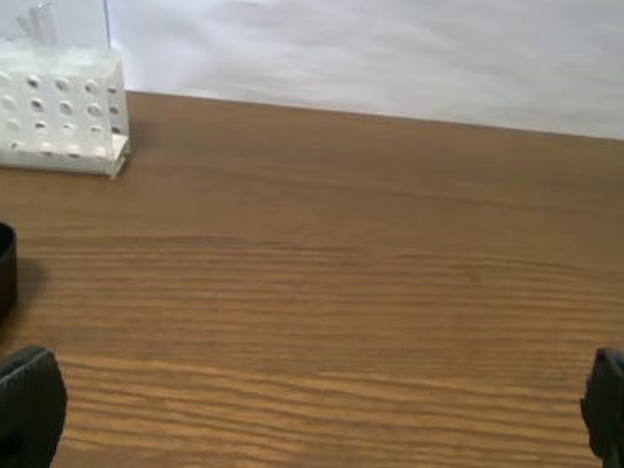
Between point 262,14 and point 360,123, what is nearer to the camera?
point 262,14

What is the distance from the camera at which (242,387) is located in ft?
0.986

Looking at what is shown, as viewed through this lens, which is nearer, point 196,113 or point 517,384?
point 517,384

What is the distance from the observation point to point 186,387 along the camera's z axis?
29.7 centimetres

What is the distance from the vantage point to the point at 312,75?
599mm

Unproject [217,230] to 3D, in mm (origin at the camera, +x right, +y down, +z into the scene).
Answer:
(-72, -3, 414)

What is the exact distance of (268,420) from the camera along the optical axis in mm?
286

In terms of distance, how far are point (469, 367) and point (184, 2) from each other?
458 mm

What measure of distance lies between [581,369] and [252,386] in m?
0.202

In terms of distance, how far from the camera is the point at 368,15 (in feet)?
1.837

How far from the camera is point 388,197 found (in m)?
0.478

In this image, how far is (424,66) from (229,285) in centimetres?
36.0

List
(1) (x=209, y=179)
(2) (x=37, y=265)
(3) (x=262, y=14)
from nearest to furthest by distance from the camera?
1. (2) (x=37, y=265)
2. (1) (x=209, y=179)
3. (3) (x=262, y=14)

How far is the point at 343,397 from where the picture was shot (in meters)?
0.302

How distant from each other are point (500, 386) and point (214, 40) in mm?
452

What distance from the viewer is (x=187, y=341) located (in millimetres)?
323

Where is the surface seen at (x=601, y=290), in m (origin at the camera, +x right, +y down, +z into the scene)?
(0.215, 0.042, 0.399)

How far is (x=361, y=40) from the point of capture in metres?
0.575

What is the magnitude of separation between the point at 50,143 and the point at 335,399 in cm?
31.7

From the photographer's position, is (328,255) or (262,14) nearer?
(328,255)

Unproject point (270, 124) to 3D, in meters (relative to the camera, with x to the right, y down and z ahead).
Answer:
(-0.044, -0.117, 0.575)

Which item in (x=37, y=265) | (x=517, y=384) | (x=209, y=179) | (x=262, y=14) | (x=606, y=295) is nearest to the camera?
(x=517, y=384)

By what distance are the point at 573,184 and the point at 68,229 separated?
46.0 cm
